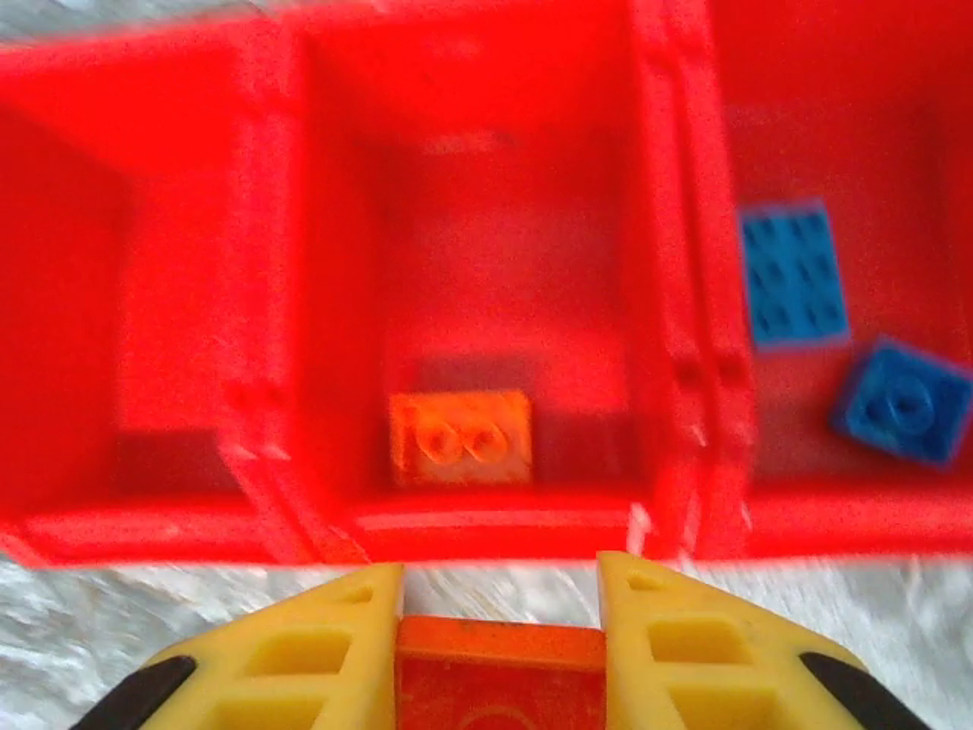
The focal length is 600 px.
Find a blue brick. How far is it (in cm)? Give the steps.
Position in the image: (903, 403)
Edges: (887, 450), (926, 356)
Size in the image = sqrt((926 - 887)^2 + (450 - 356)^2) = 102 px
Physical size ≈ 3.3 cm
Depth = focal length * physical size / size in the image = 600 * 3.3 / 102 = 19.4 cm
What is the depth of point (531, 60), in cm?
19.2
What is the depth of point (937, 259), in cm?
21.4
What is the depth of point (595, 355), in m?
0.230
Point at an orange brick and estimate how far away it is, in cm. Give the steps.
Position in the image: (450, 437)
Edges: (391, 438), (530, 436)
Size in the image = sqrt((530 - 391)^2 + (438 - 436)^2) = 139 px
Physical size ≈ 4.9 cm
Depth = focal length * physical size / size in the image = 600 * 4.9 / 139 = 21.2 cm
